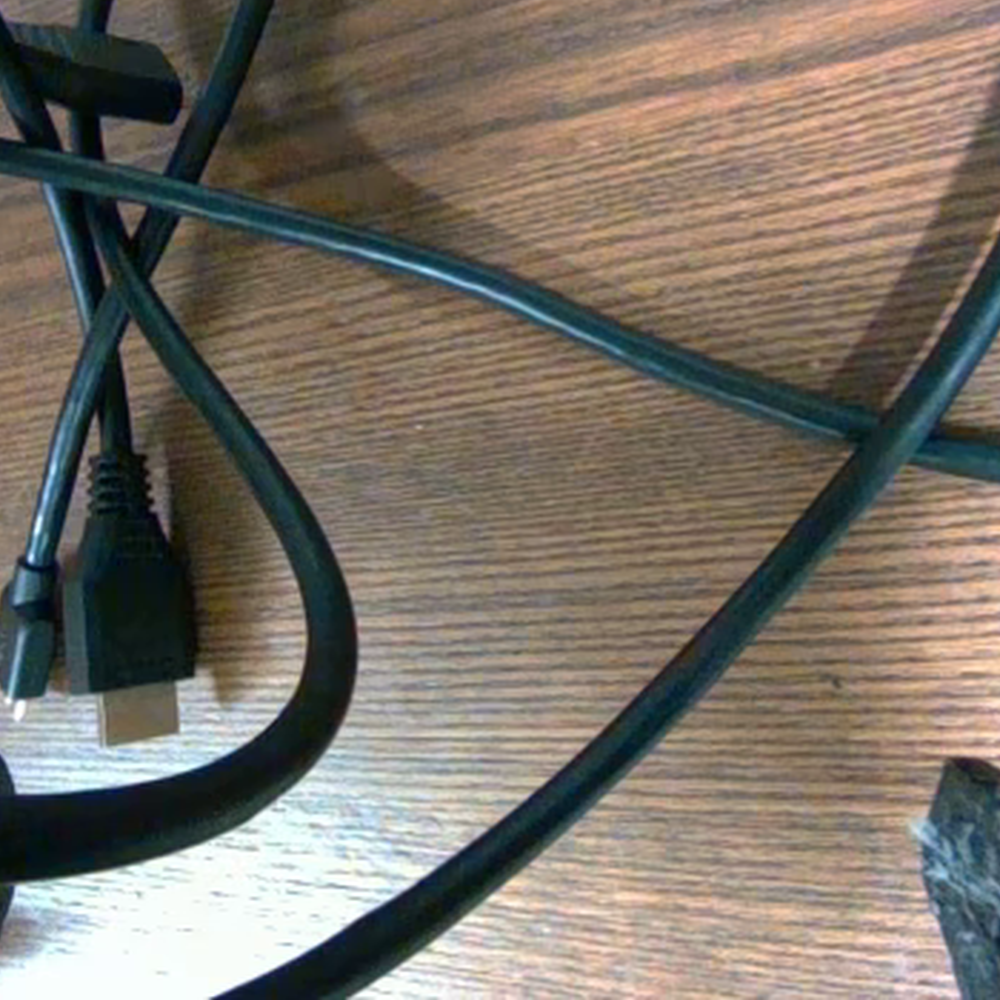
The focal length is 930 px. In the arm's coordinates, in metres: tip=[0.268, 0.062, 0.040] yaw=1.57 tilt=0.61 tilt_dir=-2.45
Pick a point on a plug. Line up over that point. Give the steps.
Plug: pixel (130, 604)
Where the gripper would land: (613, 719)
Gap right in the image ≈ -0.085 m
Gap up in the image ≈ 0.015 m
Image right, in the arm's axes = (cos(yaw), sin(yaw)) = (cos(1.57), sin(1.57)) = (0.001, 1.000)
Image up, in the arm's axes = (-sin(yaw), cos(yaw)) = (-1.000, 0.001)
Move = gap right · image right + gap up · image up = -0.085 · (0.001, 1.000) + 0.015 · (-1.000, 0.001) = (-0.015, -0.085) m
New position = tip + move = (0.268, 0.062) + (-0.015, -0.085) = (0.253, -0.023) m
Distance to move = √((-0.015)² + (-0.085)²) = 0.086 m
Lined up before the move (within 0.02 m)? 0.086 ≥ 0.02, so no
